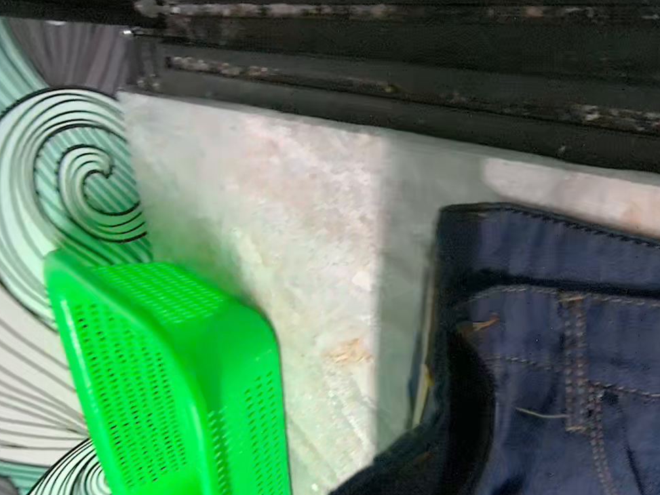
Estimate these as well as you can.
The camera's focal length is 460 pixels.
depth order the point at [91, 379] vs the point at [509, 25] - farther: point at [91, 379]
the point at [595, 307] z-depth (centimetres): 18
distance the point at [244, 287] to the point at [445, 36] (centimetres): 25
3D dist the point at [91, 379] to the point at [509, 25] (centimetres): 51
